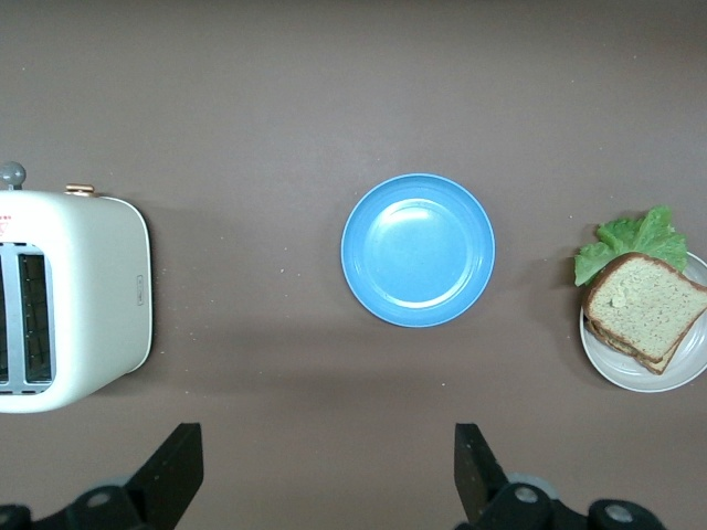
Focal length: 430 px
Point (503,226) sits 22.7 inches from the camera.
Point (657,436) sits 23.7 inches from the camera.
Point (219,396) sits 23.1 inches from the camera.
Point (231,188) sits 22.3 inches from the camera.
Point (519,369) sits 23.3 inches from the camera.
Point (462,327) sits 23.0 inches from the camera.
